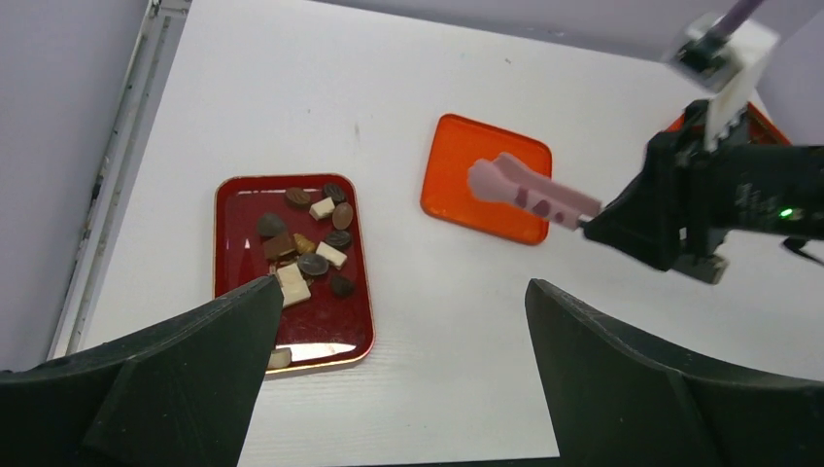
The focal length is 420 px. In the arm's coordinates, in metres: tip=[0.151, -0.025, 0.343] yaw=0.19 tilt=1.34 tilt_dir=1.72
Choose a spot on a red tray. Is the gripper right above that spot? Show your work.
Red tray: at (327, 320)
Where the gripper would land: (349, 389)
Gap right in the picture ~ -0.031 m
Gap up in the picture ~ 0.072 m
Picture right, in the arm's axes = (cos(yaw), sin(yaw)) = (cos(0.19), sin(0.19)) = (0.982, 0.189)
Picture up, in the arm's axes = (-sin(yaw), cos(yaw)) = (-0.189, 0.982)
Move = gap right * picture right + gap up * picture up = -0.031 * (0.982, 0.189) + 0.072 * (-0.189, 0.982) = (-0.044, 0.065) m
New position = tip + move = (0.151, -0.025) + (-0.044, 0.065) = (0.107, 0.040) m
Distance to move = sqrt((-0.044)**2 + 0.065**2) = 0.078 m
Lined up (within 0.02 m)? 0.078 >= 0.02, so no
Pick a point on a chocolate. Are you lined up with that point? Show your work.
Chocolate: at (313, 263)
Where the gripper would land: (349, 389)
Gap right in the picture ~ -0.054 m
Gap up in the picture ~ 0.133 m
Picture right, in the arm's axes = (cos(yaw), sin(yaw)) = (cos(0.19), sin(0.19)) = (0.982, 0.189)
Picture up, in the arm's axes = (-sin(yaw), cos(yaw)) = (-0.189, 0.982)
Move = gap right * picture right + gap up * picture up = -0.054 * (0.982, 0.189) + 0.133 * (-0.189, 0.982) = (-0.078, 0.120) m
New position = tip + move = (0.151, -0.025) + (-0.078, 0.120) = (0.073, 0.095) m
Distance to move = sqrt((-0.078)**2 + 0.120**2) = 0.143 m
Lined up (within 0.02 m)? 0.143 >= 0.02, so no
